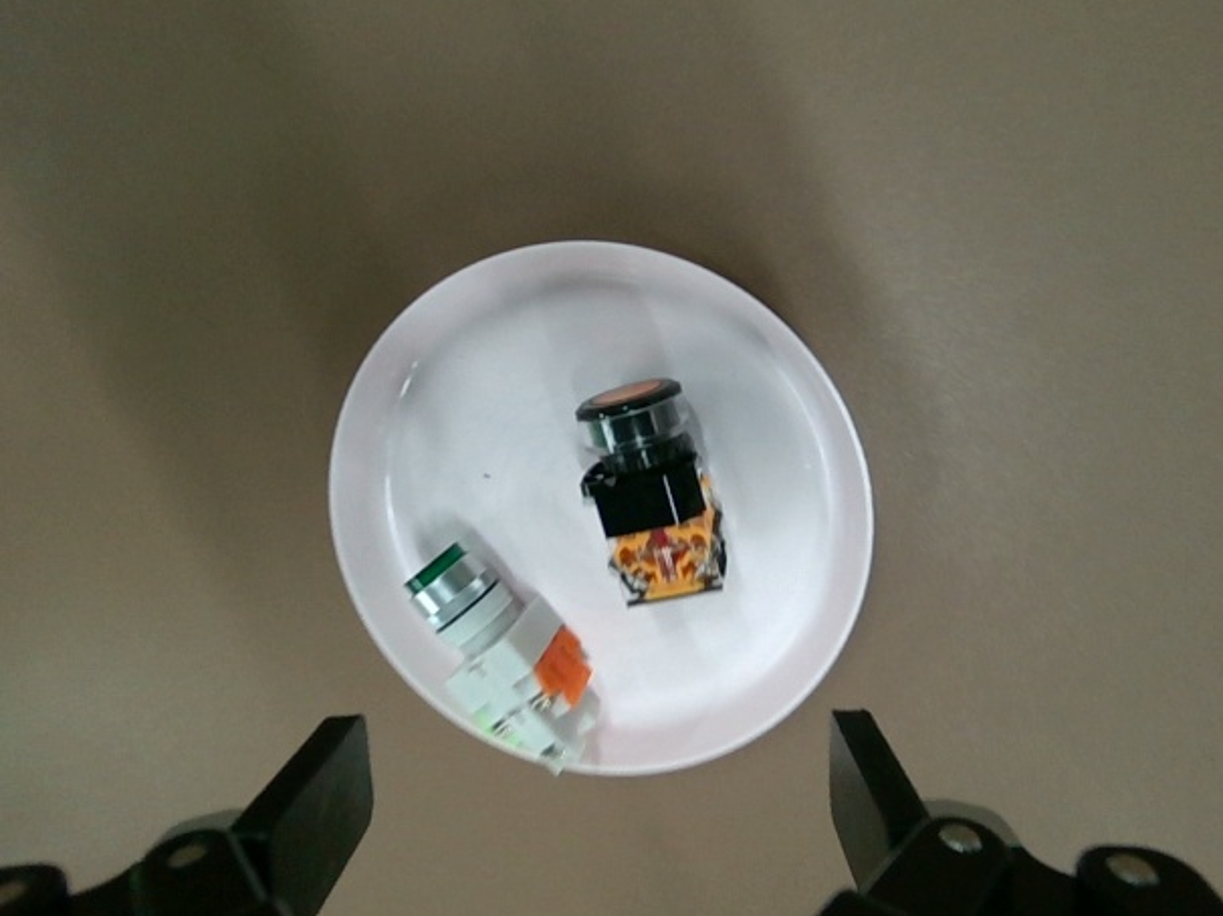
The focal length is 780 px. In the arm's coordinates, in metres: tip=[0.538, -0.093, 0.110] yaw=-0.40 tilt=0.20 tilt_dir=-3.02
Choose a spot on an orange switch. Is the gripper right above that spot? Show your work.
Orange switch: at (650, 491)
Where the gripper would land: (661, 569)
Offset right in the picture ≈ -0.003 m
Offset up in the picture ≈ 0.027 m
Picture right, in the arm's axes = (cos(yaw), sin(yaw)) = (cos(-0.40), sin(-0.40)) = (0.921, -0.389)
Picture up, in the arm's axes = (-sin(yaw), cos(yaw)) = (0.389, 0.921)
Move = offset right * picture right + offset up * picture up = -0.003 * (0.921, -0.389) + 0.027 * (0.389, 0.921) = (0.008, 0.026) m
Goal = tip + move = (0.538, -0.093) + (0.008, 0.026) = (0.546, -0.067) m
Length of the move = sqrt(0.008^2 + 0.026^2) = 0.027 m
Lined up (within 0.02 m)? 0.027 >= 0.02, so no
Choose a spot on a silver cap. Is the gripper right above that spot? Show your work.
Silver cap: at (501, 650)
Where the gripper would land: (661, 569)
Offset right in the picture ≈ -0.054 m
Offset up in the picture ≈ -0.029 m
Picture right, in the arm's axes = (cos(yaw), sin(yaw)) = (cos(-0.40), sin(-0.40)) = (0.921, -0.389)
Picture up, in the arm's axes = (-sin(yaw), cos(yaw)) = (0.389, 0.921)
Move = offset right * picture right + offset up * picture up = -0.054 * (0.921, -0.389) + (-0.029) * (0.389, 0.921) = (-0.061, -0.006) m
Goal = tip + move = (0.538, -0.093) + (-0.061, -0.006) = (0.477, -0.099) m
Length of the move = sqrt((-0.061)^2 + (-0.006)^2) = 0.061 m
Lined up (within 0.02 m)? 0.061 >= 0.02, so no
